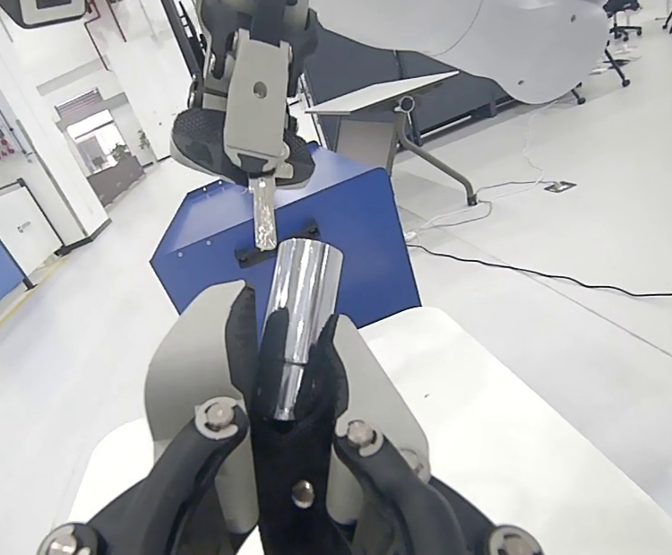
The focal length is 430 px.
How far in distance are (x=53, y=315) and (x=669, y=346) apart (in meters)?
4.064

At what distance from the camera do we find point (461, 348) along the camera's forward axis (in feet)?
1.913

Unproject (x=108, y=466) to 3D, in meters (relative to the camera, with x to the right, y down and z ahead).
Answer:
(-0.334, 0.276, 0.573)

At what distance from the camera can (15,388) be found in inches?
94.26

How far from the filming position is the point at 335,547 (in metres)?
0.099

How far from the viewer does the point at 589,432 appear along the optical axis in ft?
3.644

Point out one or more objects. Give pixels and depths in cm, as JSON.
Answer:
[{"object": "shiny metal cylinder", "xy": [295, 336], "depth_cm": 11.2}]

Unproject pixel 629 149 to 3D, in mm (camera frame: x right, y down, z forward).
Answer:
(1697, -738, 2663)

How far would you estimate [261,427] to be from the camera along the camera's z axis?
10.3 cm

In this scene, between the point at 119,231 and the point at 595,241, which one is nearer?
the point at 595,241

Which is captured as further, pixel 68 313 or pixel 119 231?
pixel 119 231

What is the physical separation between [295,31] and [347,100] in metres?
2.980

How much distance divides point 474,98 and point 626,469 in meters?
4.010

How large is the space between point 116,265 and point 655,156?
4.340 meters

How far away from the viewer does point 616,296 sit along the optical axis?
1556 millimetres

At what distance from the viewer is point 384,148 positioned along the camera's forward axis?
238.9cm

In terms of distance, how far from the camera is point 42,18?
187 mm

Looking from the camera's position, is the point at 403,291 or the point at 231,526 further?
the point at 403,291
